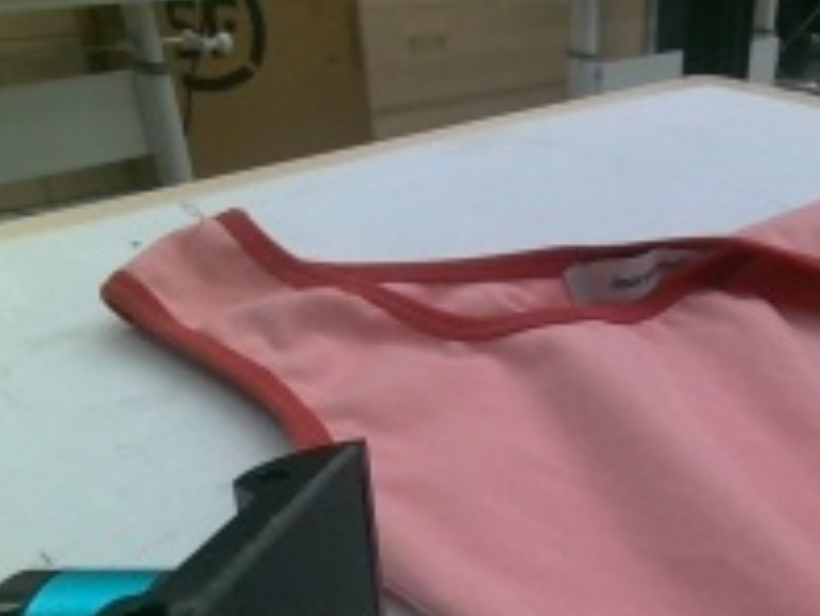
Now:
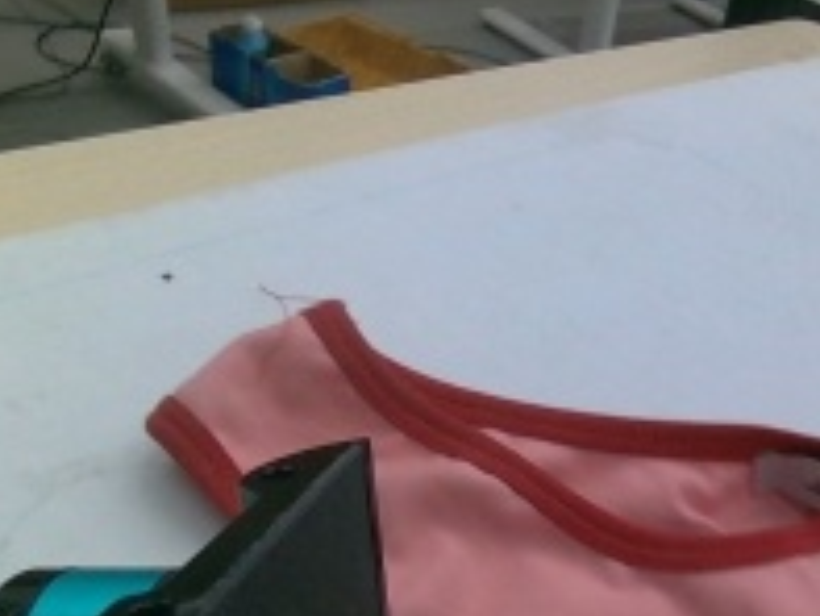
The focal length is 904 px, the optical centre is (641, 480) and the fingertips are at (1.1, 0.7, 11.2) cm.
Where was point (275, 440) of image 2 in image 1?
[200, 300]
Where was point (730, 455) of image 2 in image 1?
[544, 273]
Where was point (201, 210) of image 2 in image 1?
[166, 208]
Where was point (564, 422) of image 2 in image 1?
[414, 269]
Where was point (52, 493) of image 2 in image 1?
[41, 346]
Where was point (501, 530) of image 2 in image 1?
[365, 332]
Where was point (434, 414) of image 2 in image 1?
[315, 271]
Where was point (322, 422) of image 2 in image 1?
[231, 283]
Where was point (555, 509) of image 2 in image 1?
[404, 312]
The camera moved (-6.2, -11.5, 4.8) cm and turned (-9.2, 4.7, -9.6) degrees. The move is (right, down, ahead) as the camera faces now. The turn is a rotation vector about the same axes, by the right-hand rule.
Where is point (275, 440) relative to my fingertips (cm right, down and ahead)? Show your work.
Match in image 1: (200, 300)
Lens distortion: small
Corrected for the turn = (200, 300) rotated by (9.2, -4.7, 9.6) degrees = (130, 44)
Disparity in y = 44 - 440 = -396 px
Pixels from centre = 44 - 480 = -436 px
Depth = (focal length · move down - pixels from centre · move ahead) / disparity = (904 · (-11.5) - (-436) · 4.8) / (-396) = (-10396 - (-2092.8)) / (-396) = -8303.2 / (-396) = 21.0 cm
Right of the camera = (x - centre x) · depth / focal length = (275 - 641) · 21.0 / 904 = -8.5 cm
Down from the camera = (y - centre y) · depth / focal length = (440 - 480) · 21.0 / 904 = -0.9 cm
From the fingertips = (right, down, depth) - fingertips = (-8.5, -0.9, 21.0) - (1.1, 0.7, 11.2) = (-9.6, -1.6, 9.8) cm
Between the fingers? no
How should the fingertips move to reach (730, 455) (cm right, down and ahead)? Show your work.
Match in image 1: (544, 273)
Lens distortion: small
Corrected for the turn = (544, 273) rotated by (9.2, -4.7, 9.6) degrees = (512, 89)
Disparity in y = 89 - 455 = -366 px
Pixels from centre = 89 - 480 = -391 px
Depth = (focal length · move down - pixels from centre · move ahead) / disparity = (904 · (-11.5) - (-391) · 4.8) / (-366) = (-10396 - (-1876.8)) / (-366) = -8519.2 / (-366) = 23.3 cm
Right of the camera = (x - centre x) · depth / focal length = (730 - 641) · 23.3 / 904 = 2.3 cm
Down from the camera = (y - centre y) · depth / focal length = (455 - 480) · 23.3 / 904 = -0.6 cm
From the fingertips = (right, down, depth) - fingertips = (2.3, -0.6, 23.3) - (1.1, 0.7, 11.2) = (1.2, -1.3, 12.1) cm
Between the fingers? no
